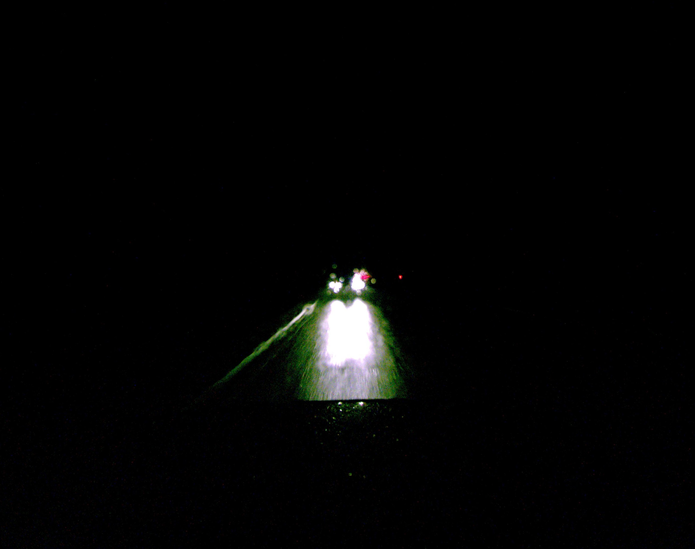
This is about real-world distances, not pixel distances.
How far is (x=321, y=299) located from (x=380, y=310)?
235 inches

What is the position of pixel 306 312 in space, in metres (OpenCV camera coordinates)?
(-1.81, 1.51, 10.47)

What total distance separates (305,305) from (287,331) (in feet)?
18.3

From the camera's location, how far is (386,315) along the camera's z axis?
9.61 meters

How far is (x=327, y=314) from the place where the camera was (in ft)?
34.2

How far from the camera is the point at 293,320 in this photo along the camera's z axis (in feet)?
27.8

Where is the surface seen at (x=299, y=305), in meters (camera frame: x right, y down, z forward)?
(-2.53, 1.47, 12.59)

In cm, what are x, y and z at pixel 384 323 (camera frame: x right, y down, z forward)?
(119, 153, 811)

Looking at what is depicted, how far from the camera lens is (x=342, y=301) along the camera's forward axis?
15.1 m

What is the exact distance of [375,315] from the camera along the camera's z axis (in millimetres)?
9624

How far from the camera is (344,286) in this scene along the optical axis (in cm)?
1718

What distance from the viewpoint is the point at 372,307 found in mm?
12058

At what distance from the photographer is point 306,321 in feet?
29.5

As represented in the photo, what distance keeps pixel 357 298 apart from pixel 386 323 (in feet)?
30.3

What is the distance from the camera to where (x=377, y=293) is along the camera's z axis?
814 inches
